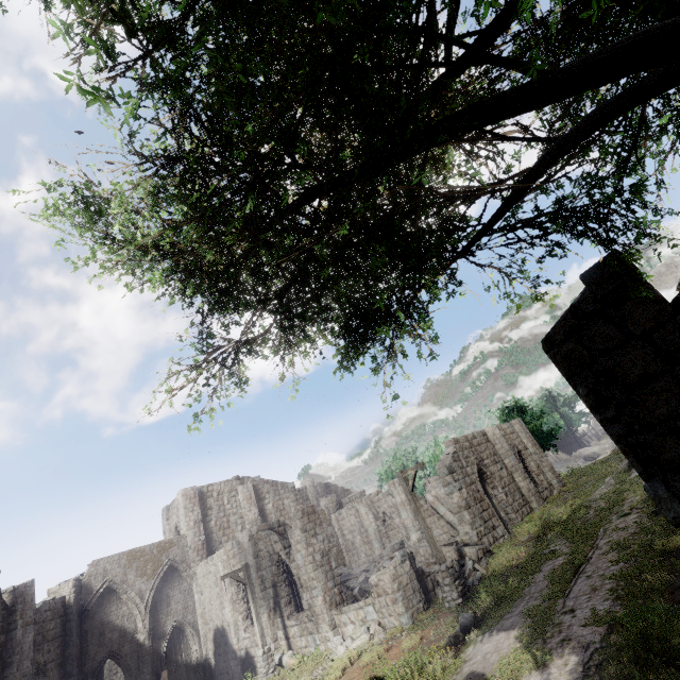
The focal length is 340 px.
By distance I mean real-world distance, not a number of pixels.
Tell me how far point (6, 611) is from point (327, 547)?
1551 centimetres

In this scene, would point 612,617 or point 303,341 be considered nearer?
point 303,341

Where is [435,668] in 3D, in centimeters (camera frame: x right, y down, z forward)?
(233, 806, 834)

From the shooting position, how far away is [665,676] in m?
4.93

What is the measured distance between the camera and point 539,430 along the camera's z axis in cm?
3166

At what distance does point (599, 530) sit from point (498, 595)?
5.13 meters

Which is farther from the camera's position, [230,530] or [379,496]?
[379,496]

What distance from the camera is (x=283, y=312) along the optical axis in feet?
15.2

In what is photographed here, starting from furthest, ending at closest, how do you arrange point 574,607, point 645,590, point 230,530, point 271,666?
point 230,530, point 271,666, point 574,607, point 645,590

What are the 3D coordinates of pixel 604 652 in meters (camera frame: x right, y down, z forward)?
(4.62, 5.48, 5.95)

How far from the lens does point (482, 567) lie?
14.7 metres

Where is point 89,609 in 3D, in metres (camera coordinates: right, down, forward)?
(-15.56, 16.75, 21.14)

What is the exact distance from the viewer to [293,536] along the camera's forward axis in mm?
17266

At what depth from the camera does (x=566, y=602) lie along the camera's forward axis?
331 inches

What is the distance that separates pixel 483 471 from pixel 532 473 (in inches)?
283

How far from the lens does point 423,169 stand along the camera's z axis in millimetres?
2777

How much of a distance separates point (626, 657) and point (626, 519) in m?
8.61

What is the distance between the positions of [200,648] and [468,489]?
21880 millimetres

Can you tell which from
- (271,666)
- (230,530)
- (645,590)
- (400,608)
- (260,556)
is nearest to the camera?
(645,590)

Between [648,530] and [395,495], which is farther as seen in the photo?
[395,495]

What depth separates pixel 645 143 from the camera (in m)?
3.09

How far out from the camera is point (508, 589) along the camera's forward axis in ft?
34.6

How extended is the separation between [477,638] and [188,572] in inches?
970
